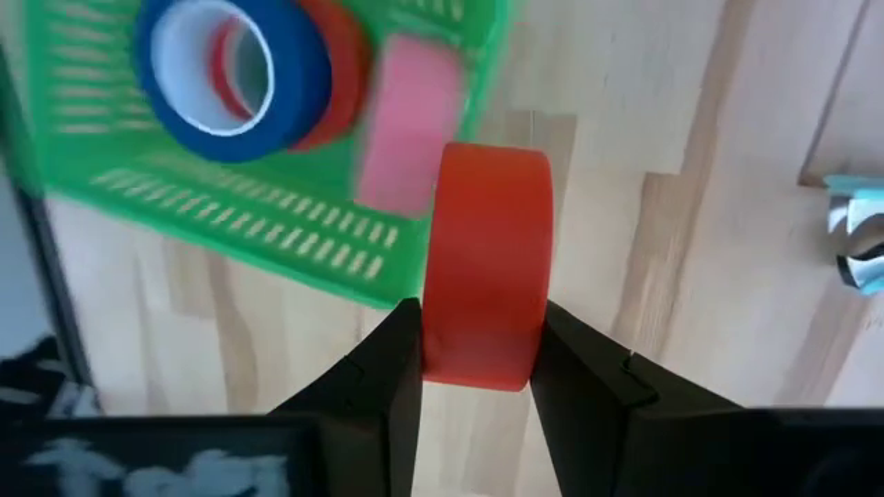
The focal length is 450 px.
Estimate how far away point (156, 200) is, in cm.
19.4
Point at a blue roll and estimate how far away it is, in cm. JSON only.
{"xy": [180, 22], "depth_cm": 15.6}
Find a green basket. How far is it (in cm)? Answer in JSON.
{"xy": [268, 209], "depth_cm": 20.9}
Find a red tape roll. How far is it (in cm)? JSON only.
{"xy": [486, 285], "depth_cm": 8.8}
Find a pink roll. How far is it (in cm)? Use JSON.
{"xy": [416, 108], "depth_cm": 15.0}
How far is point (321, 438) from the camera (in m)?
0.04
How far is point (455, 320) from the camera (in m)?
0.09
